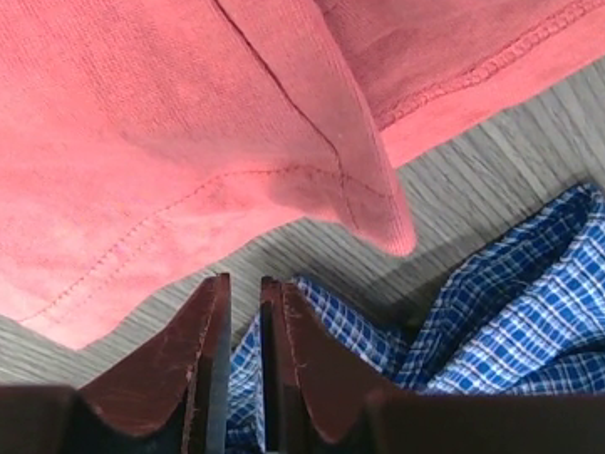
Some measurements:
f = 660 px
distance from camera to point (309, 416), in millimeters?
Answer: 70mm
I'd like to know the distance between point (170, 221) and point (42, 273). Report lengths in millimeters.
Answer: 35mm
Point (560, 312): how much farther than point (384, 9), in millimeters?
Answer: 73mm
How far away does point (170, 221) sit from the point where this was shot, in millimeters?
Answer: 158mm
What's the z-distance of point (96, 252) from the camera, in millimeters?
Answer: 160mm
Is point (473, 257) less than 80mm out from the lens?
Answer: no
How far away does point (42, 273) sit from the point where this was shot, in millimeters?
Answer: 161mm
